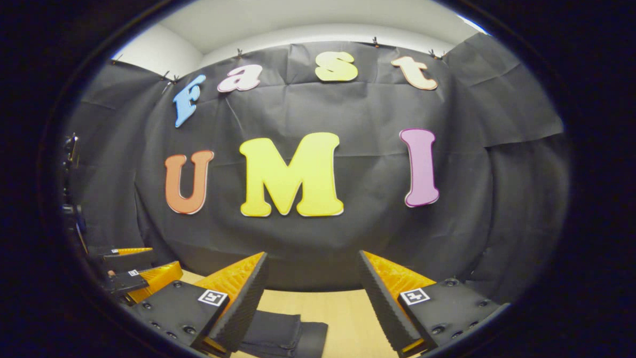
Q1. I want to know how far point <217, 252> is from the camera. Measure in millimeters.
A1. Point <217, 252> sits about 515 millimeters away.

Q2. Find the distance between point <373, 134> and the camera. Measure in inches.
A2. It's about 21.8 inches away.

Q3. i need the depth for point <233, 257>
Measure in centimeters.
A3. Point <233, 257> sits about 51.3 centimeters away.

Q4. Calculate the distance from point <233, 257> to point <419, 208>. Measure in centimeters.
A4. About 71.4 centimeters.

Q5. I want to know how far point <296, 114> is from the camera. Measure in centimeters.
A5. Roughly 57.1 centimeters.

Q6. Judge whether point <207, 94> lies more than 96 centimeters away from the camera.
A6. No.

